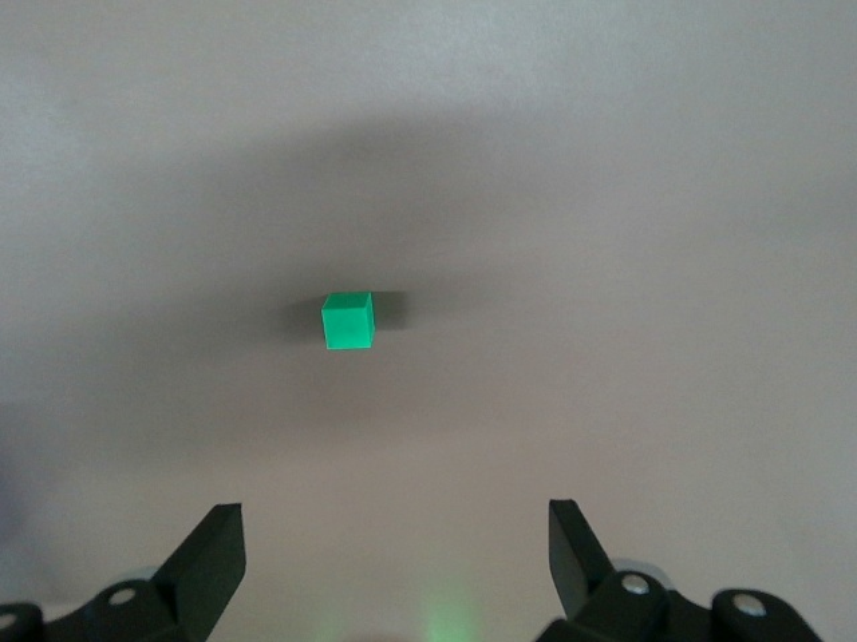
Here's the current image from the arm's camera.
**Is the green cube small enough across to fit a 9.1 centimetres opening?
A) Yes B) No**
A) Yes

**How far away does the green cube sit from the point where this was shot?
A) 40 centimetres B) 11 centimetres C) 74 centimetres D) 21 centimetres**
A) 40 centimetres

